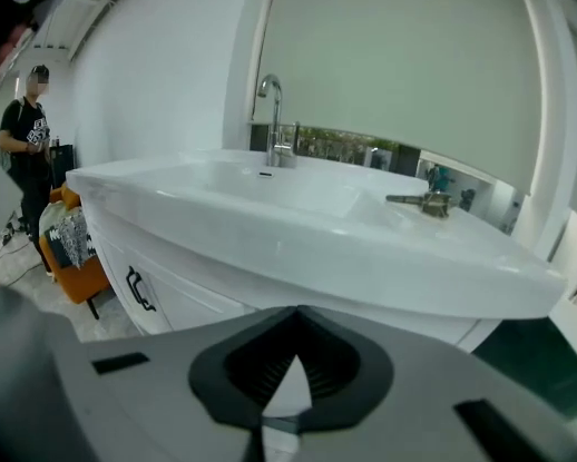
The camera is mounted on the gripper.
nearer to lens (point [198, 149] / the tall faucet at pixel [276, 144]):
The tall faucet at pixel [276, 144].
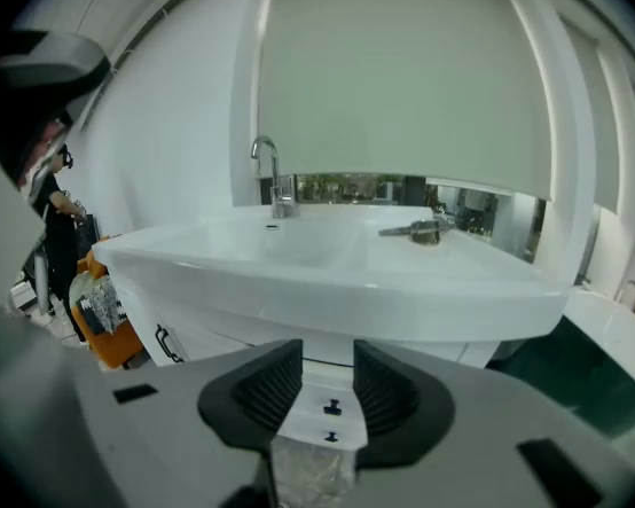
nearer to lens (the low tap at pixel [422, 232] / the tall tap at pixel [276, 200]):
The low tap.
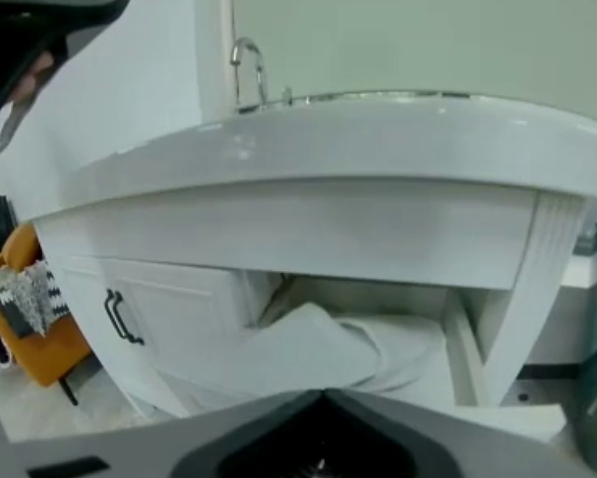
nearer to lens (point [418, 249] / point [452, 167]):
Point [452, 167].
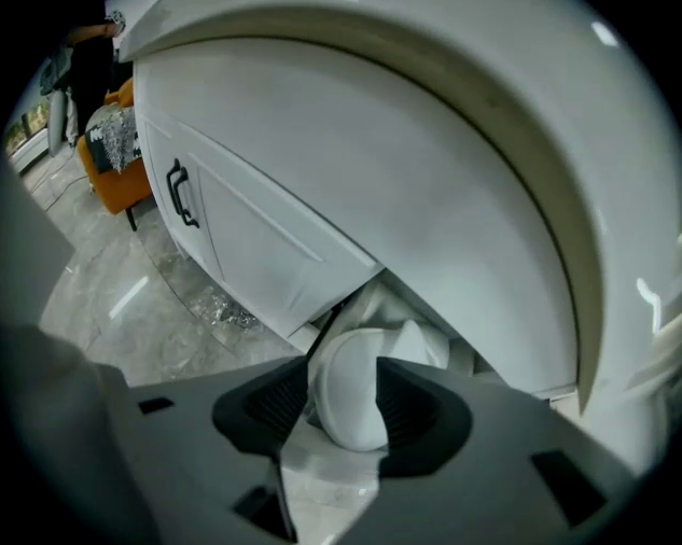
nearer to lens (point [219, 354] / point [370, 172]):
Point [370, 172].
